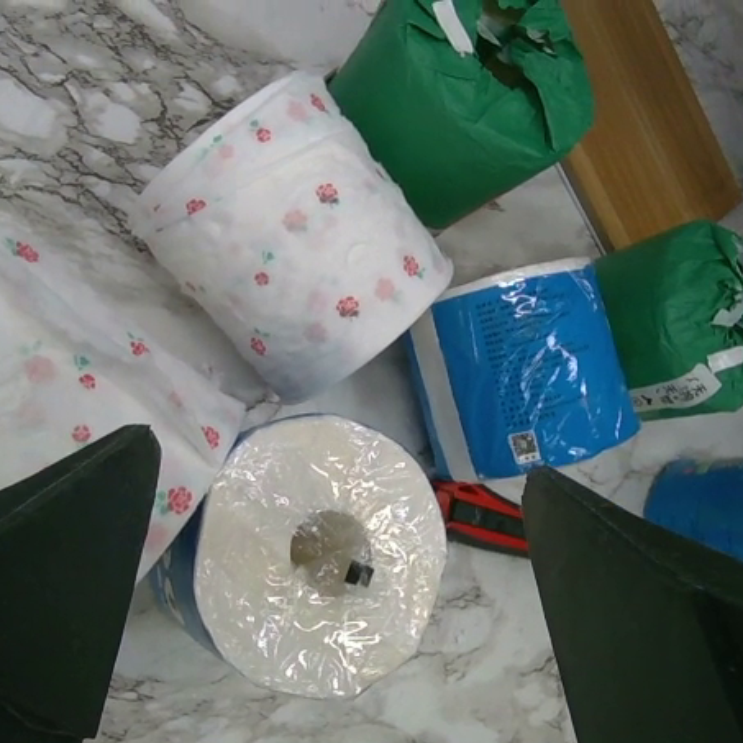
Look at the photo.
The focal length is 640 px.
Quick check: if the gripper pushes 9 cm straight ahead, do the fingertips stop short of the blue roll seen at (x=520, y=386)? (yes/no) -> yes
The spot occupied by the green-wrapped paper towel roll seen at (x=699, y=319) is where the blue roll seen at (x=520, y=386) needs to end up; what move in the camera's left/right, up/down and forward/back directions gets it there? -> 10.5 cm to the right, 3.7 cm up and 2.9 cm forward
